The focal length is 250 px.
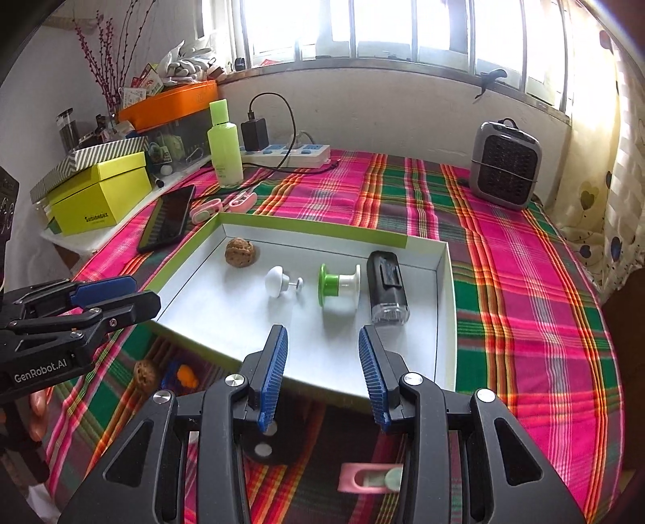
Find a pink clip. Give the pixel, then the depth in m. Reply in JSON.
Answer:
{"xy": [369, 478], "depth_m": 0.096}

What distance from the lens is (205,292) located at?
0.720 ft

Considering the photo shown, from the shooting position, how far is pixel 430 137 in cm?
48.4

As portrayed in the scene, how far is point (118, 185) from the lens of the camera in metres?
0.344

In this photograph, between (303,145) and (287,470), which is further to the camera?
(303,145)

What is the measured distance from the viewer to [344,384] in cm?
15.4

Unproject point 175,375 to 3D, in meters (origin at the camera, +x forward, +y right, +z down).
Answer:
(0.145, -0.104, 0.075)

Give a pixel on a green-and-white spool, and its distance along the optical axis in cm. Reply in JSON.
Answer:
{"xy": [338, 284], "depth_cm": 18.9}

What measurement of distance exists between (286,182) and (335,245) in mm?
199

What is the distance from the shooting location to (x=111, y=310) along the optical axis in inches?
4.15

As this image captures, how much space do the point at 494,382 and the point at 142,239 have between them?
431 mm

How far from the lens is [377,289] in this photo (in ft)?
0.616

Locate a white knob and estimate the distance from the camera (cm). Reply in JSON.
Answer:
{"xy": [278, 280], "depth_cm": 19.7}

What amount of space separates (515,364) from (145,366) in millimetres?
288

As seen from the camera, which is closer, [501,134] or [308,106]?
[501,134]

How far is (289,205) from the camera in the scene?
1.071 ft

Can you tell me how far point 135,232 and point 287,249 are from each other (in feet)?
0.915

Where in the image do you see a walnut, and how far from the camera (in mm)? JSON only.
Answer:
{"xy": [241, 252], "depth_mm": 225}

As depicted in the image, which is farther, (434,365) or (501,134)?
(501,134)

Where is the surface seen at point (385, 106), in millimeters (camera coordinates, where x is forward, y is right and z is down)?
(470, 151, -381)

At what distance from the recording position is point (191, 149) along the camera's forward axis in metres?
0.526
